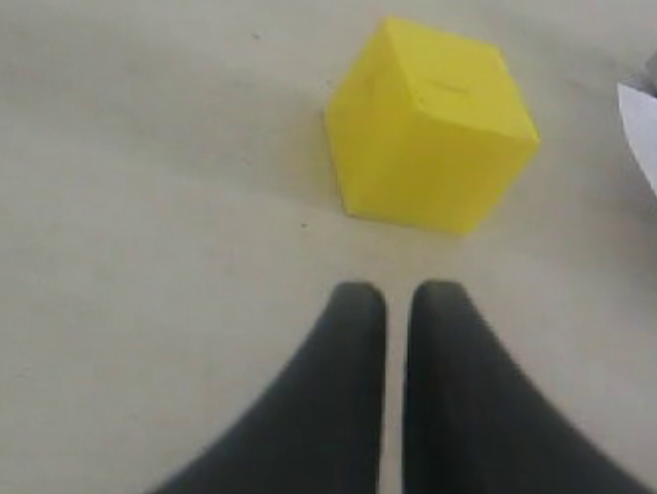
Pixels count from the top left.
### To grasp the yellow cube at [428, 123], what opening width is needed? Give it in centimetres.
8.9 cm wide.

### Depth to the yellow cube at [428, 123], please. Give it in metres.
Maybe 0.364 m.

